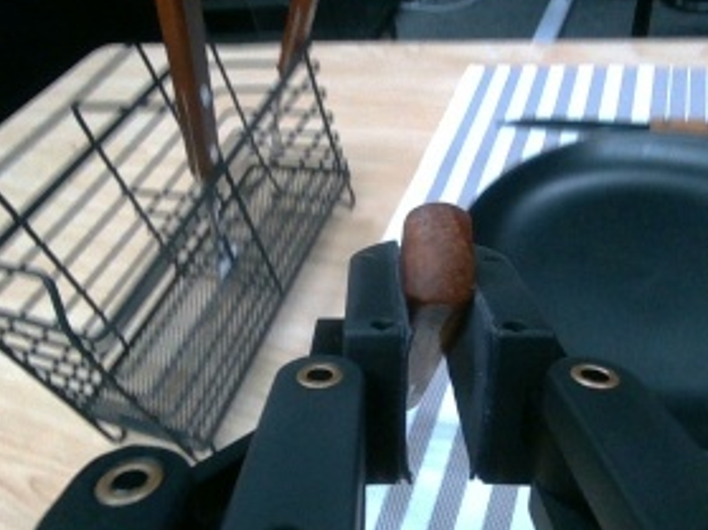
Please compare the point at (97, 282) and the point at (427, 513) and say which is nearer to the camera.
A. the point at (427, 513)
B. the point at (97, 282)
A
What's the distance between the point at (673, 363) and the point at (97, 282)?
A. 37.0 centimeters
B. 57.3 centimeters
A
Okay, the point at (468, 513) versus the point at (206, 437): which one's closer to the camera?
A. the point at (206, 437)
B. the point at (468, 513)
B
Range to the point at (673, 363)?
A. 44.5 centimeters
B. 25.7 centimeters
B
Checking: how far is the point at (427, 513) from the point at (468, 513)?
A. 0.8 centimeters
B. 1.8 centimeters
B
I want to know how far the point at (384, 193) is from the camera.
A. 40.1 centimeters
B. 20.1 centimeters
A
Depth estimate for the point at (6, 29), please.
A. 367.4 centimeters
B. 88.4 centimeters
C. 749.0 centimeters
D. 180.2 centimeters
B
